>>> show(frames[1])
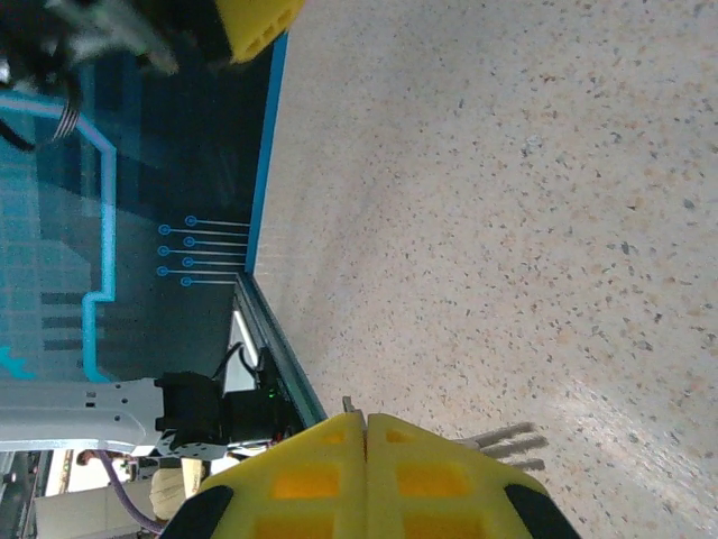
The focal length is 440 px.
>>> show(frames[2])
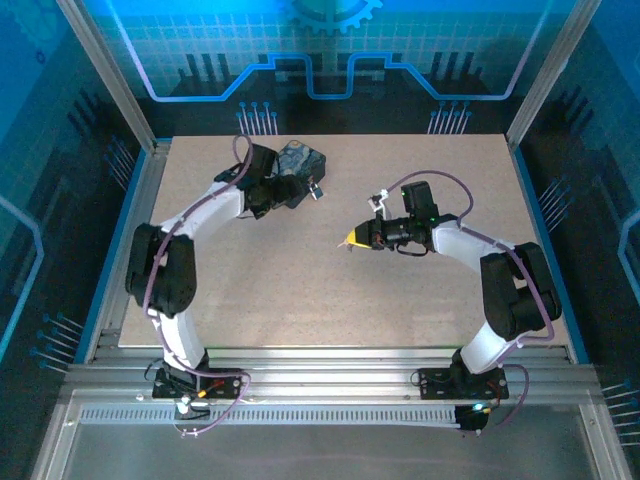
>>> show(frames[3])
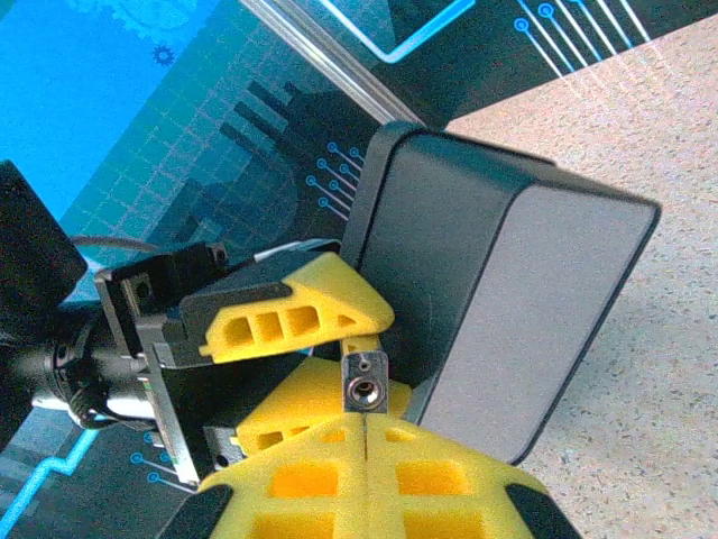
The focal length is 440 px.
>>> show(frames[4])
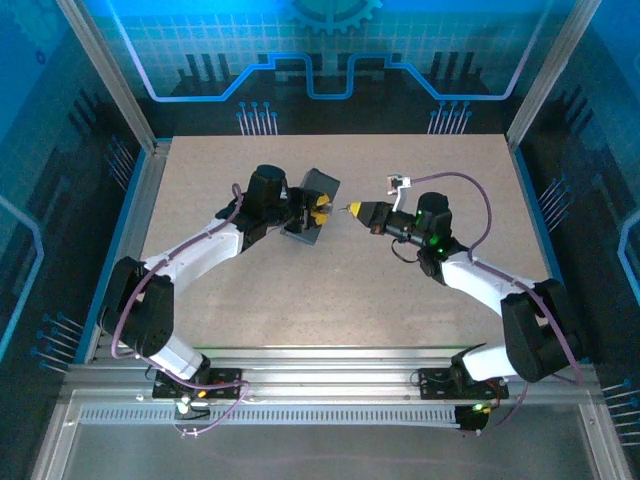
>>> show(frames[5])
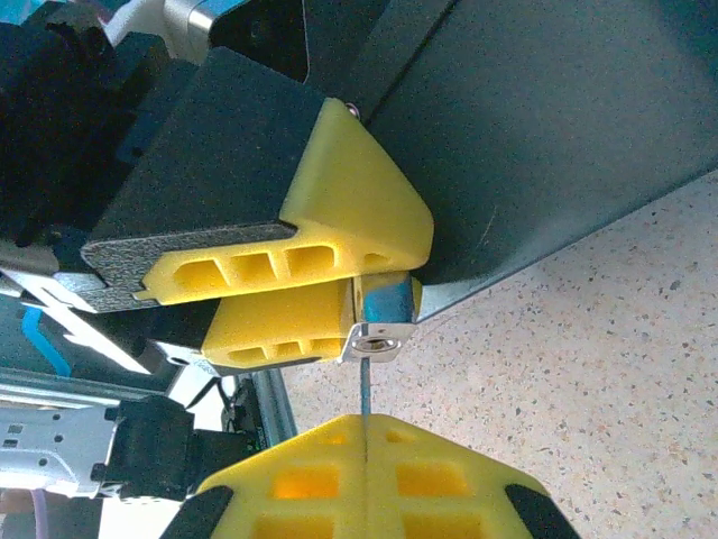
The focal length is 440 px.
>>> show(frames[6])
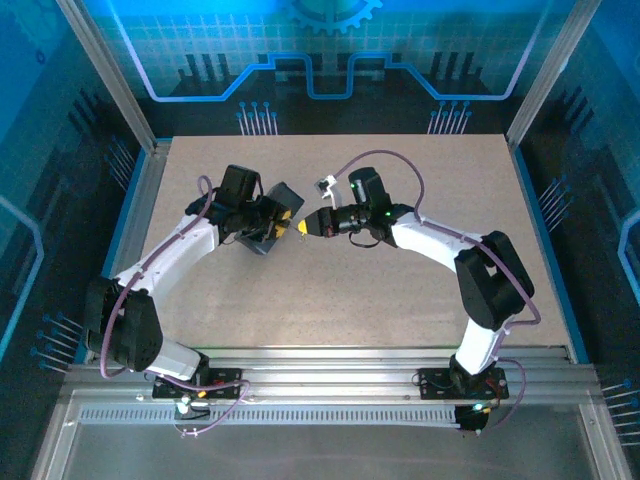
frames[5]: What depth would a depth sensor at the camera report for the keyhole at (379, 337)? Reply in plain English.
Roughly 110 millimeters.
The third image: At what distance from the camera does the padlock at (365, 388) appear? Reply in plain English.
Roughly 126 millimeters.
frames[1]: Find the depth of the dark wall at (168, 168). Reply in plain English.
668 millimeters from the camera.
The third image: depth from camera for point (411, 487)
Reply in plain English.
Point (411, 487) sits about 72 millimeters away.
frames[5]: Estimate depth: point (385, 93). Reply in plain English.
The depth is 111 millimeters.
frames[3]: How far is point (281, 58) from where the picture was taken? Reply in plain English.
Point (281, 58) sits about 742 millimeters away.
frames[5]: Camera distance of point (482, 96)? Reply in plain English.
Approximately 95 millimeters.
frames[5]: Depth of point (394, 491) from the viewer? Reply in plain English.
Approximately 62 millimeters.
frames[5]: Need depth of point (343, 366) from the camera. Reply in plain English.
Roughly 396 millimeters from the viewpoint.
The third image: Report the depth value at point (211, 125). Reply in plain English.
Close to 707 millimeters.
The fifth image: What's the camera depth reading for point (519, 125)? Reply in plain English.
The camera is 92 millimeters from point (519, 125).
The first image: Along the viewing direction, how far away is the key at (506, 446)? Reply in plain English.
223 millimeters or so.
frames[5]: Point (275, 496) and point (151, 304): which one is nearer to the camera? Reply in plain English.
Point (275, 496) is nearer.
